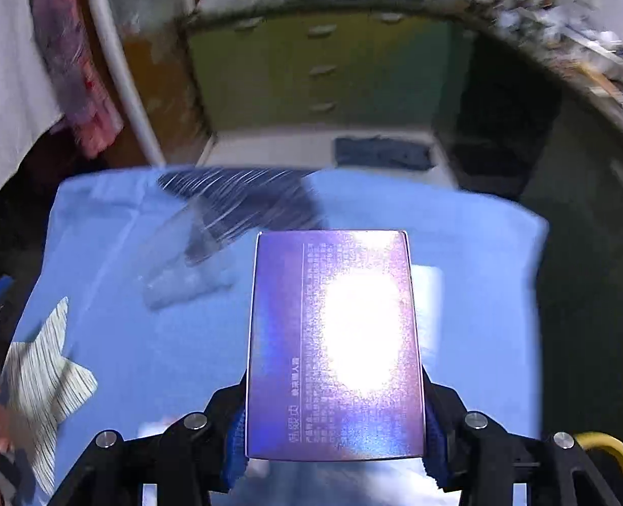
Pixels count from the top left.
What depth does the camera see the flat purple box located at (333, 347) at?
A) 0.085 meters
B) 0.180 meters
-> A
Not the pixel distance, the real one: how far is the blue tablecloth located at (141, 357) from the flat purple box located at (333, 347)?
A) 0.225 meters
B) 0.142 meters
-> A
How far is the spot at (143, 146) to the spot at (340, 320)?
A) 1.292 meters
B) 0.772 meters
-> A
